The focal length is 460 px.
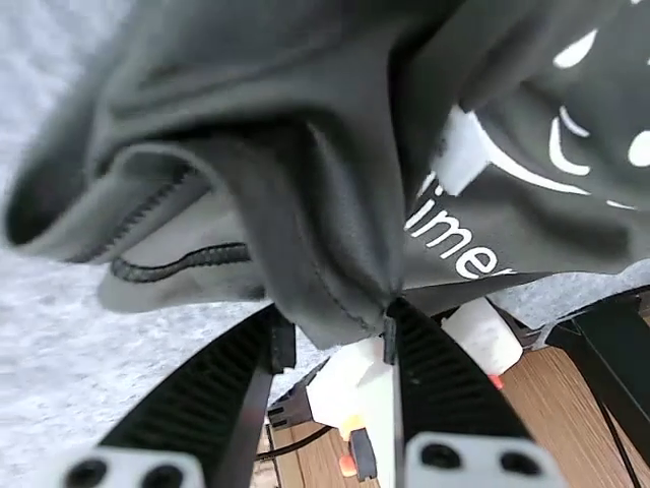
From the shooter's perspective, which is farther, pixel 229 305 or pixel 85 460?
pixel 229 305

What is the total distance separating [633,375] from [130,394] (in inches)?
9.31

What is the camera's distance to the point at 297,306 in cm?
12.4

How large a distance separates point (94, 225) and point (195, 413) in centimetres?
5.3

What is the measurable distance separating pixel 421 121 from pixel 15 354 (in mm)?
151

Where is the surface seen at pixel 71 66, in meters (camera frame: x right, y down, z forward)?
(-0.053, -0.038, 0.102)

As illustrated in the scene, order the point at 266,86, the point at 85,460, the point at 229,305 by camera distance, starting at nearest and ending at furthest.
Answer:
the point at 85,460 < the point at 266,86 < the point at 229,305

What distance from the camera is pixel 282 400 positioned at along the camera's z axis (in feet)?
0.74

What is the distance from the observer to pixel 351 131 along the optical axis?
109 millimetres

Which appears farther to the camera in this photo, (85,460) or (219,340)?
(219,340)

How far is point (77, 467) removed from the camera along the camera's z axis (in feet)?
0.24

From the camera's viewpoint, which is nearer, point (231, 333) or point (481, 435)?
point (481, 435)

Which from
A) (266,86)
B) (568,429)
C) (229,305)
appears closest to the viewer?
(266,86)

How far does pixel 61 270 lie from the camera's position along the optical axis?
0.14 m

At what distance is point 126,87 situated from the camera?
10.3 cm

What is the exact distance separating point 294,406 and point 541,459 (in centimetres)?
17.5

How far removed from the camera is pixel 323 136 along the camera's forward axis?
0.11 metres

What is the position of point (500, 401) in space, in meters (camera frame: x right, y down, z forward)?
(0.036, 0.031, 0.089)

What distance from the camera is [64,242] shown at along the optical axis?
11.6 centimetres

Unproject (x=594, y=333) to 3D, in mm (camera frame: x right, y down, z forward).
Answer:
(149, 51, 247)

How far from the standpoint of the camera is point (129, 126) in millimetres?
103

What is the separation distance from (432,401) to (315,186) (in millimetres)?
56
